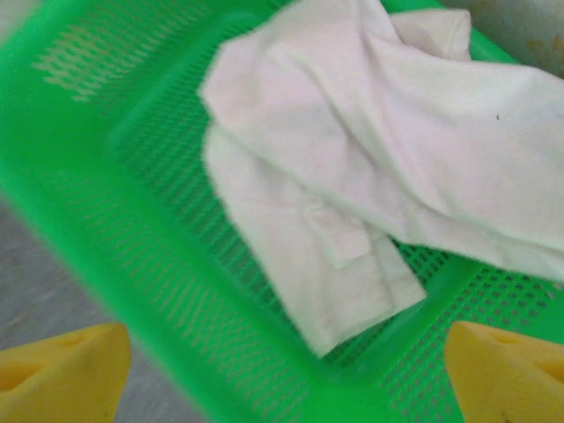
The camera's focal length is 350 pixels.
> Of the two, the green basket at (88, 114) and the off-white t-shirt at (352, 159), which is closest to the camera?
the off-white t-shirt
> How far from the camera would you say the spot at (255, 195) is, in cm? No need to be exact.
27 cm
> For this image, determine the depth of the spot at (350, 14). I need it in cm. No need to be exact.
20 cm
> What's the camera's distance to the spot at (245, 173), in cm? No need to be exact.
27 cm
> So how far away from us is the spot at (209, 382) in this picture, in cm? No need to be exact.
19 cm
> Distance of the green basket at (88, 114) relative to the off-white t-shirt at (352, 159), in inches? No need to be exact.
8 in
